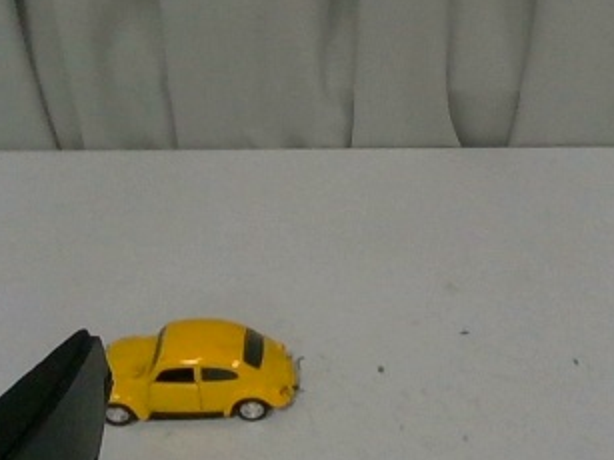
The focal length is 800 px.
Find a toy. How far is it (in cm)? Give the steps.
Location: (201, 371)
Opposite edges: (201, 318), (204, 414)
Size in the image = √((204 - 201)² + (414 - 318)²) = 96 px
Physical size ≈ 4.7 cm
Distance from the camera = focal length · physical size / size in the image = 800 · 4.7 / 96 = 39.2 cm
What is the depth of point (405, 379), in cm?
43.9
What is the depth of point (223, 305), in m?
0.512
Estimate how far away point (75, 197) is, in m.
0.636
